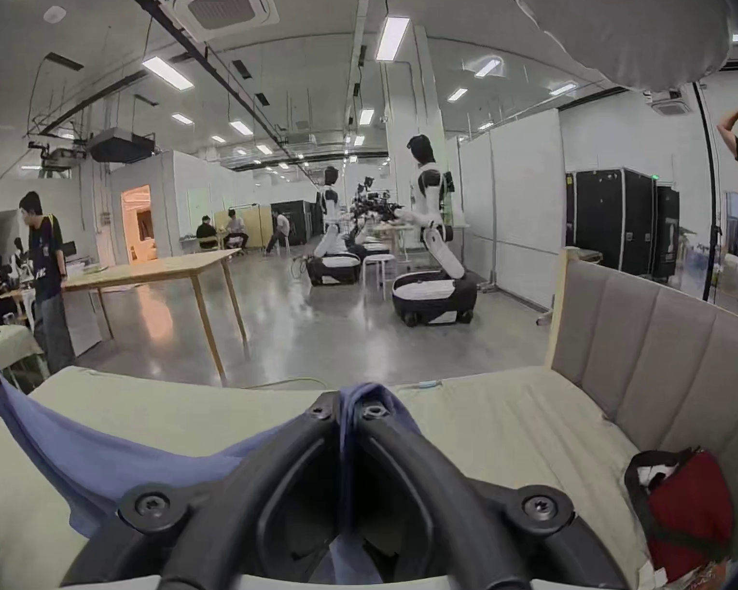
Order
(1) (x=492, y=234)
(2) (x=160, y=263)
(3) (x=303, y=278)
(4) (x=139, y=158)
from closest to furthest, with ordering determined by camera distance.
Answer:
(2) (x=160, y=263) < (1) (x=492, y=234) < (3) (x=303, y=278) < (4) (x=139, y=158)

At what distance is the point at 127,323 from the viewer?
2.491 meters

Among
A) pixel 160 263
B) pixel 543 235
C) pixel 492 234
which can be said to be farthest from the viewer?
pixel 492 234

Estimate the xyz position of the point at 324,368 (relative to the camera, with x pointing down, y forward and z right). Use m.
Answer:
(0.489, 1.750, -0.291)

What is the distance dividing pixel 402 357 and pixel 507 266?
1.668 meters

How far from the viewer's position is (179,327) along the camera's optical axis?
246.6cm

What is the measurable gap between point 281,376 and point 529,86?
923.5 centimetres

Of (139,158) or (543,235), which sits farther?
(139,158)

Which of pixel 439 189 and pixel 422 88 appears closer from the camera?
pixel 439 189

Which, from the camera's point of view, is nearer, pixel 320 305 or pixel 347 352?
pixel 347 352

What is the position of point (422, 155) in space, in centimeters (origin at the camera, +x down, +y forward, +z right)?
(-111.3, 199.6, 44.8)

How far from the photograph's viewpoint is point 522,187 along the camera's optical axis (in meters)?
2.224

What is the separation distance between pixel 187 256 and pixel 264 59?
6.195 m

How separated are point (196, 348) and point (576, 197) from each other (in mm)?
4919

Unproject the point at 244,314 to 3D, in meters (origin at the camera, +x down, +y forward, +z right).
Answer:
(0.226, 2.823, -1.368)

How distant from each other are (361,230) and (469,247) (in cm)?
202.3

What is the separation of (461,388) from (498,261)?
247.6 cm

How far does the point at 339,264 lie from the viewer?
3457 millimetres

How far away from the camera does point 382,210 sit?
1.944 m

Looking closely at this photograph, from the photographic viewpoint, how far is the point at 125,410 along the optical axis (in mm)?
571

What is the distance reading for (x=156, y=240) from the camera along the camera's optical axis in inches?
217.68

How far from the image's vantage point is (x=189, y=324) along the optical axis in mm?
2564

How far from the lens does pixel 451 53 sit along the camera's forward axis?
187.64 inches
